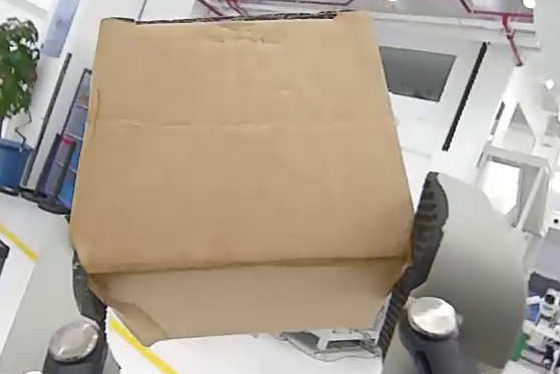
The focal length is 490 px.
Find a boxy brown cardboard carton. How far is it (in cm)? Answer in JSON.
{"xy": [244, 194], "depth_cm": 11.4}
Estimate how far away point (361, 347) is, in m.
4.608
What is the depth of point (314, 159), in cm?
11.8
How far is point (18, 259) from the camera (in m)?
3.594
